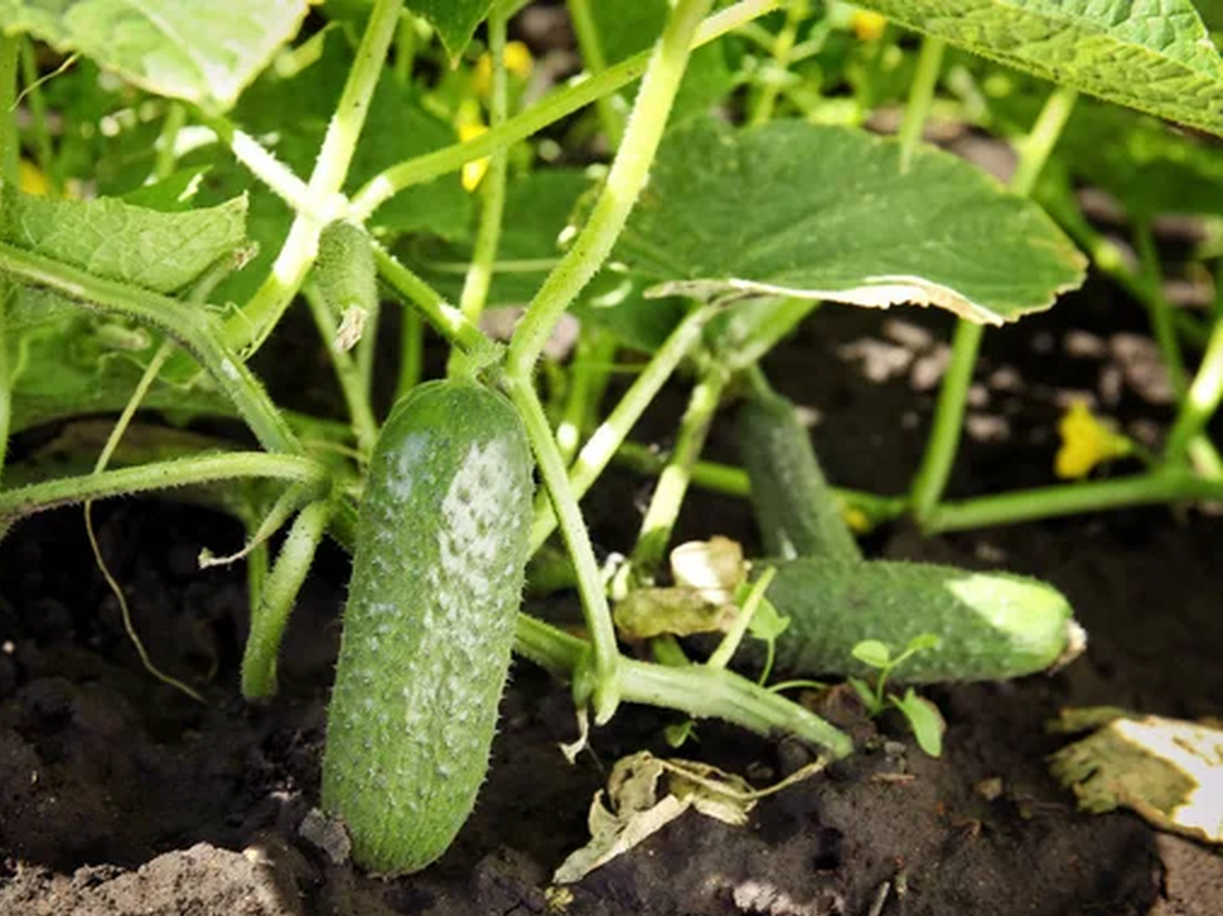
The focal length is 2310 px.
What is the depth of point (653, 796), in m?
0.539
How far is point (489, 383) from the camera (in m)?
0.510
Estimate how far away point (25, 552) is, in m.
0.610
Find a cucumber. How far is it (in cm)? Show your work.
Position in the image: (429, 624)
Edges: (385, 871), (467, 383)
Size in the image = √((467 − 385)² + (871 − 383)²) = 495 px
Physical size ≈ 10.5 cm
Depth = focal length × physical size ÷ size in the image = 2310 × 10.5 ÷ 495 = 49.0 cm
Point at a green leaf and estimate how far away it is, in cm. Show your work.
Position in the image: (839, 225)
Edges: (641, 196), (1081, 259)
Size in the image = √((1081 − 641)² + (259 − 196)²) = 444 px
Physical size ≈ 12.0 cm
Depth = focal length × physical size ÷ size in the image = 2310 × 12.0 ÷ 444 = 62.4 cm
